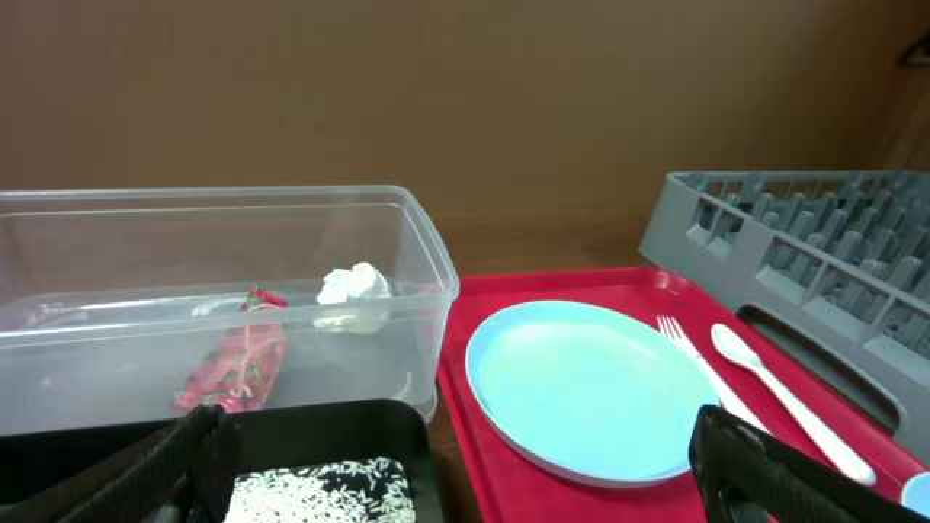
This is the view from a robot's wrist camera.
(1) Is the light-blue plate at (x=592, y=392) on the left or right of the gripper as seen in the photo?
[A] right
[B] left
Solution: A
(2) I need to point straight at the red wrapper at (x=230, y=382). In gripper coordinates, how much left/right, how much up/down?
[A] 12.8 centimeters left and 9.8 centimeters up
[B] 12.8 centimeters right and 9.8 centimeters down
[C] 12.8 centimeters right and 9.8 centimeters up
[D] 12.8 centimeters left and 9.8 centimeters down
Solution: D
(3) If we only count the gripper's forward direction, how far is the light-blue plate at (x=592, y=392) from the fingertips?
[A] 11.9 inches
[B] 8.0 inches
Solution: B
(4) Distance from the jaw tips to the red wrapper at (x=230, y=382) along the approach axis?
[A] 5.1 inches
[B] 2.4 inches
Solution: A
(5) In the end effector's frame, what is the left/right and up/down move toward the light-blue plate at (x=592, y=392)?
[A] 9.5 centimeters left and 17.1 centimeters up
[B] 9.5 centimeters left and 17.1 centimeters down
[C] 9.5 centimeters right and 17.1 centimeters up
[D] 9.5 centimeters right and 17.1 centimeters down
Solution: D
